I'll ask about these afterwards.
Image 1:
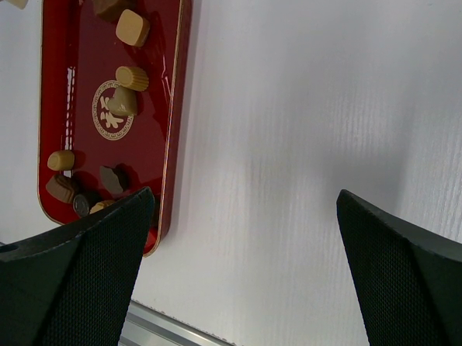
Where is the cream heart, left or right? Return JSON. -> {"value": "left"}
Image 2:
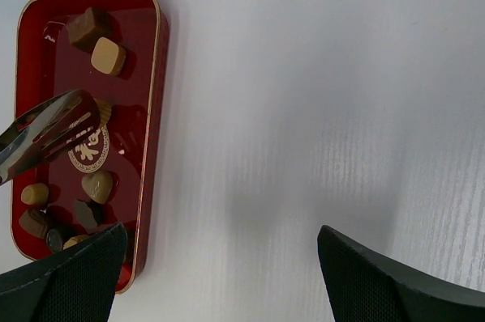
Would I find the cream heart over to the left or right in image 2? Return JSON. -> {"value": "left"}
